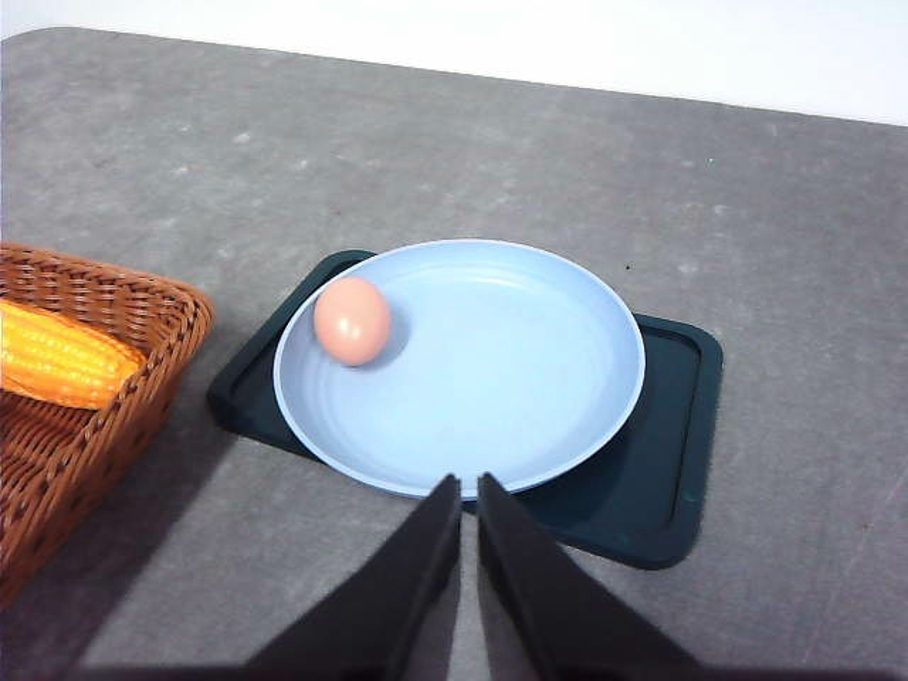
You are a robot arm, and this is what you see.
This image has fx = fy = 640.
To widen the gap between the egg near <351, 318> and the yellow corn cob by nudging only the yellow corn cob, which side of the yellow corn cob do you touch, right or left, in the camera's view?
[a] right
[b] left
a

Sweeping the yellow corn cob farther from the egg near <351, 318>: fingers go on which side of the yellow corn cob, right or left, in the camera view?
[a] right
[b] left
a

